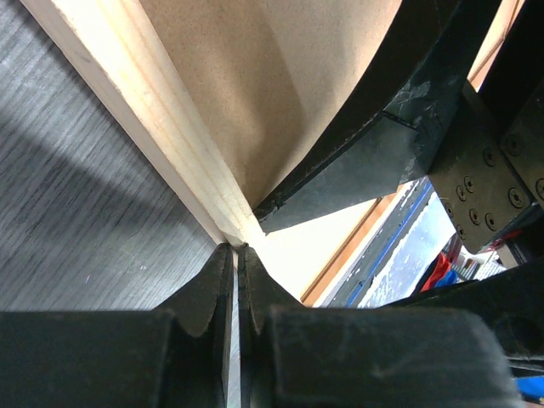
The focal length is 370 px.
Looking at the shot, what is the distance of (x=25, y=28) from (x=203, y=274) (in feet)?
0.241

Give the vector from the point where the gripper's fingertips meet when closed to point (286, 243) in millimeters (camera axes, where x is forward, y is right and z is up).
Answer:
(58, 24, -3)

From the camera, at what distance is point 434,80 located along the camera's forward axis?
10.6 centimetres

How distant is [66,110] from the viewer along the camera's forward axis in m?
0.088

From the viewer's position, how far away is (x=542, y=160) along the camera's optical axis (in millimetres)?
95

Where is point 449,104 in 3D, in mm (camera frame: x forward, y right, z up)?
(119, 55, 31)

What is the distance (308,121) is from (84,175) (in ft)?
0.327

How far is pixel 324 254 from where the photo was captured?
263mm

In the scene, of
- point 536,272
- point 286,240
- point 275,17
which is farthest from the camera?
point 286,240

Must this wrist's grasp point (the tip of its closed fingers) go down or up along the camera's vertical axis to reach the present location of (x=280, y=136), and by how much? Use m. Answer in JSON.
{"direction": "up", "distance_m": 0.047}

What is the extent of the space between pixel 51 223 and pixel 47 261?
13 mm

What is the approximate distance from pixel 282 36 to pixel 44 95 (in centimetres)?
8.1

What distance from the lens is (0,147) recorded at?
7.9 centimetres

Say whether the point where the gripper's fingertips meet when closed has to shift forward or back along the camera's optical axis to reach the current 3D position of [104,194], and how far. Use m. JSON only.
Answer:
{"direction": "back", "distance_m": 0.041}

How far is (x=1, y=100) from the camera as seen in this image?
0.247 feet

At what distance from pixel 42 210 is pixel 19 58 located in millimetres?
40

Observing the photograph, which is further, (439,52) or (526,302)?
(439,52)

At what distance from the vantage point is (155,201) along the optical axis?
0.126 metres

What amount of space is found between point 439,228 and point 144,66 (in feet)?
2.276

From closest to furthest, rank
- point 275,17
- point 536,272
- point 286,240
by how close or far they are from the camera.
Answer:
1. point 536,272
2. point 275,17
3. point 286,240

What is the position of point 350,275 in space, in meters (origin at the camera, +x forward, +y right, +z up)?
(0.385, 0.080, -0.074)

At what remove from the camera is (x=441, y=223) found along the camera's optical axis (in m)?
0.687

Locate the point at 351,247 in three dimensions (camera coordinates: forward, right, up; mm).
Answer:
(286, 60, -33)

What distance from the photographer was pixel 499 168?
0.364ft

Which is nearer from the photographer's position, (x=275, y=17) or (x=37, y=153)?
(x=37, y=153)

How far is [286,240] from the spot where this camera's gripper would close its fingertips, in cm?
6.2

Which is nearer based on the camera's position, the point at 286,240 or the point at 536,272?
the point at 536,272
